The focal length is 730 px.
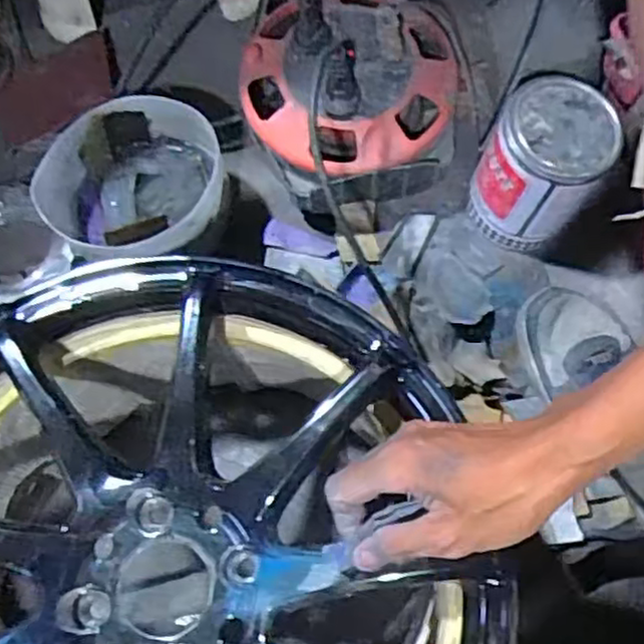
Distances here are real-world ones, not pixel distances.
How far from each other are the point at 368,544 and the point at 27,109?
592mm

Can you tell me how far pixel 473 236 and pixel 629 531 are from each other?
1.023 feet

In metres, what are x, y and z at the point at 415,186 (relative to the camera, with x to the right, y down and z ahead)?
(0.092, -0.131, 0.719)

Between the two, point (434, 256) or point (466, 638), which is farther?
point (434, 256)

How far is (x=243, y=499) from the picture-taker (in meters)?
0.477

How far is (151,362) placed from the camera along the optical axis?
1.934 ft

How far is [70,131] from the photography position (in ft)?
2.229

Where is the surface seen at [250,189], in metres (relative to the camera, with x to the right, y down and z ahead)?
(-0.071, -0.132, 0.748)

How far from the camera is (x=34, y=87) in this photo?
2.553 feet

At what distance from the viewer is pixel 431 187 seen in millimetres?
721

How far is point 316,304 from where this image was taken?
0.507 m

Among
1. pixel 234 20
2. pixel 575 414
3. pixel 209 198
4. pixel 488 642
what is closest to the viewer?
pixel 575 414

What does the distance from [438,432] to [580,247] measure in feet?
1.375

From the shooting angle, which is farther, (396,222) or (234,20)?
(234,20)

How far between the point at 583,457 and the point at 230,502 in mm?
234

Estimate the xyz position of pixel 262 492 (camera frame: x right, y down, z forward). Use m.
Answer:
(-0.039, 0.111, 0.473)

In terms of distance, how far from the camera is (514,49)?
2.443 ft

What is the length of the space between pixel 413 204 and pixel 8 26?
1.524 ft

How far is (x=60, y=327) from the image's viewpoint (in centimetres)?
52.2

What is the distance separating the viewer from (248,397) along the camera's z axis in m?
0.677

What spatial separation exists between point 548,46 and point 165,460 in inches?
20.33

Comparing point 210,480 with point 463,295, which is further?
point 463,295

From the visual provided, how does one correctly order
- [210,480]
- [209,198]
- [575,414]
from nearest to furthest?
[575,414] → [210,480] → [209,198]
